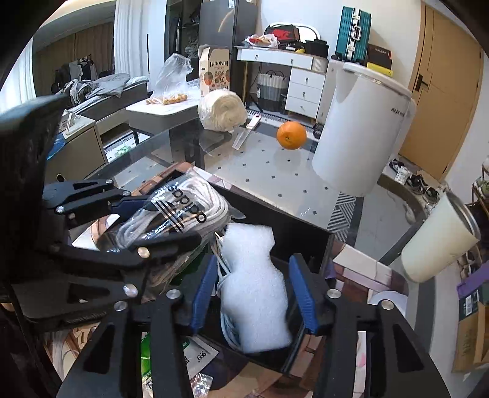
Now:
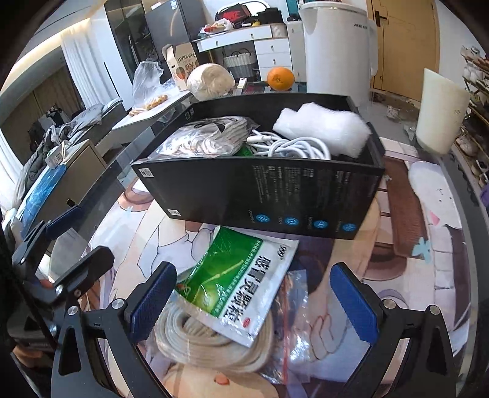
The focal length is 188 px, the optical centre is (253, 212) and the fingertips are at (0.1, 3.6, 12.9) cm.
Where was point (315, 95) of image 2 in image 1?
[288, 219]
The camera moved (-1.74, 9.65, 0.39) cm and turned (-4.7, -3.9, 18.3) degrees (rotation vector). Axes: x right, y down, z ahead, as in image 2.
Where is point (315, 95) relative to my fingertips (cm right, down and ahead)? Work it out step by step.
In image 1: (288, 219)
Lens distortion: too large to triangulate
Estimated depth ≈ 15.2 cm
Right of the camera ≈ 6.1 cm
Down from the camera ≈ -11.5 cm
Offset = (right, down, depth) - fingertips = (6.1, -11.5, 15.2) - (0.1, 3.6, 12.9) = (6.0, -15.1, 2.3) cm
Would the fingertips close on that exact spot? no
